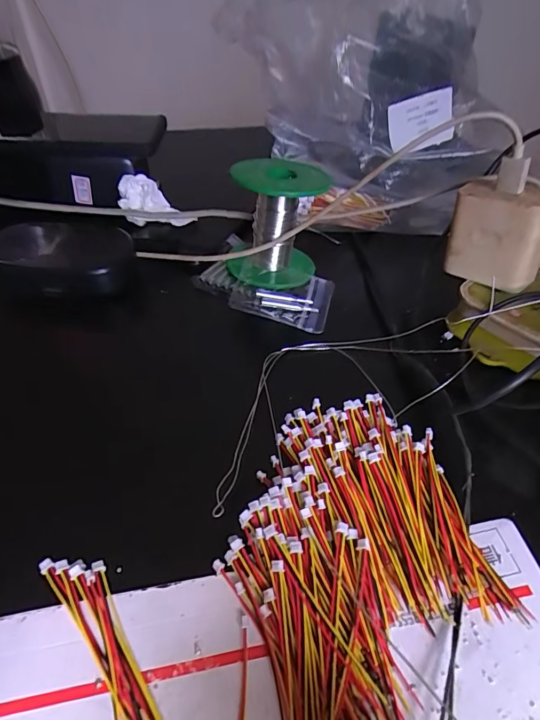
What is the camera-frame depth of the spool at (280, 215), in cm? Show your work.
Opposite edges: (279, 157), (279, 290)
Physical size parallel to the image plane ~ 9.5 cm
Size in the image = 290 - 157 = 133 px
Focal length ~ 420 px
Distance = focal length * physical size / size in the image = 420 * 9.5 / 133 = 30.0 cm
